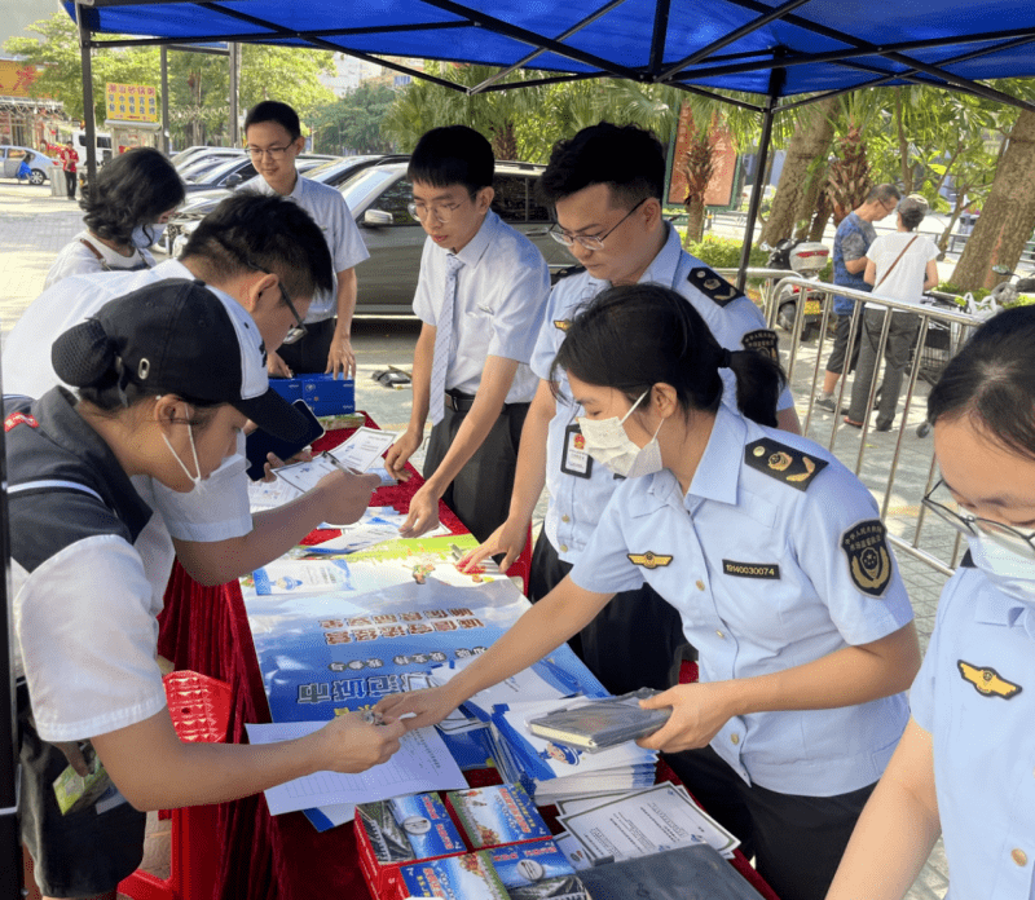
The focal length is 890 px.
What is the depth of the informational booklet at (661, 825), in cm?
131.5
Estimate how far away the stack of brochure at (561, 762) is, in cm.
137.6
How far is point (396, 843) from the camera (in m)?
1.206
